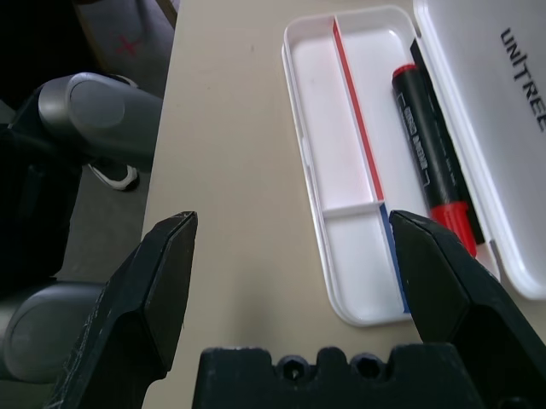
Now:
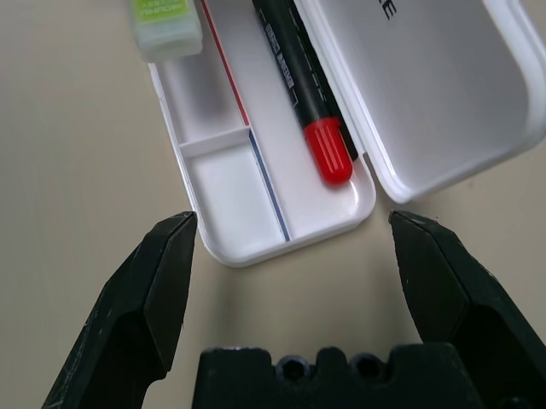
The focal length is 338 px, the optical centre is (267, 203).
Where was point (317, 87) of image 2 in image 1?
[450, 172]
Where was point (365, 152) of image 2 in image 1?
[492, 240]
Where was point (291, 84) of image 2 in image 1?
[424, 166]
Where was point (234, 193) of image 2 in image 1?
[361, 259]
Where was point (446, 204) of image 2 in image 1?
out of view
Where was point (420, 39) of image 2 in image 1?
out of view
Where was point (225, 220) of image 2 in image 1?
[351, 281]
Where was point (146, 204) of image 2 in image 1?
[284, 256]
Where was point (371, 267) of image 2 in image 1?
hidden
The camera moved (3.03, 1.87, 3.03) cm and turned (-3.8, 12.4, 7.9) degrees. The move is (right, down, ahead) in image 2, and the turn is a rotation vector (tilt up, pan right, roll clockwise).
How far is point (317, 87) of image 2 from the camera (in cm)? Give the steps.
Same point in image 1: (450, 172)
Lens distortion: small
Without the rotation = (450, 172) rotated by (3.8, -12.4, -7.9) degrees = (359, 134)
Disparity in y = 134 − 87 = 47 px
Pixels from centre = 134 − 203 = -69 px
Depth = (focal length × move down − pixels from centre × move ahead) / disparity = (338 × 1.87 − (-69) × 3.03) / 47 = (632.06 − (-209.07)) / 47 = 841.13 / 47 = 17.9 cm
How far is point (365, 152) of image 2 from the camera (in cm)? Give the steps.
Same point in image 1: (492, 240)
Lens distortion: small
Without the rotation = (492, 240) rotated by (3.8, -12.4, -7.9) degrees = (399, 192)
Disparity in y = 192 − 152 = 40 px
Pixels from centre = 192 − 203 = -11 px
Depth = (focal length × move down − pixels from centre × move ahead) / disparity = (338 × 1.87 − (-11) × 3.03) / 40 = (632.06 − (-33.33)) / 40 = 665.39 / 40 = 16.6 cm
